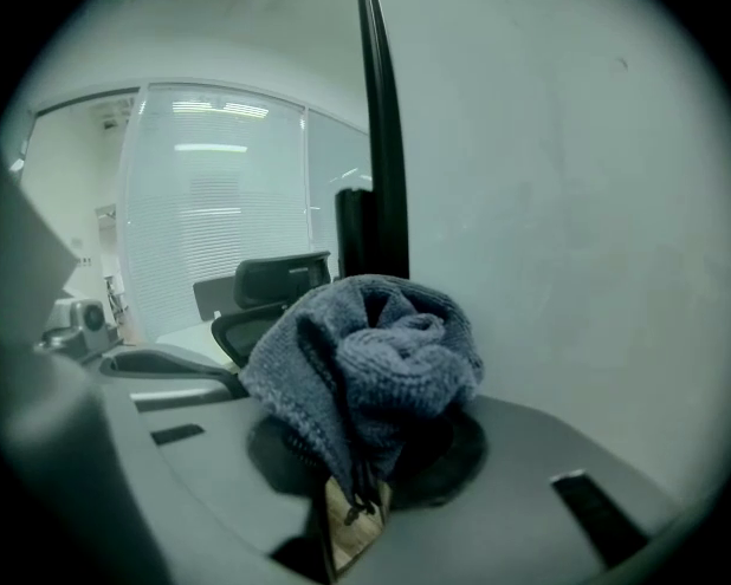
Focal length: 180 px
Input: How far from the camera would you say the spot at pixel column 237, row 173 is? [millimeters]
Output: 904
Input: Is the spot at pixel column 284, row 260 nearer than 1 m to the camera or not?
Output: Yes.
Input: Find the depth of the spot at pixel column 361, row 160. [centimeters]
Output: 160.5
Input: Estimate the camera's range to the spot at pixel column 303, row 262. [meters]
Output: 0.490
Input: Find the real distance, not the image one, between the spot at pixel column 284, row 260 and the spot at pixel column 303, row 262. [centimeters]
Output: 5.7
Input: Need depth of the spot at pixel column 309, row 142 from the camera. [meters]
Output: 1.195
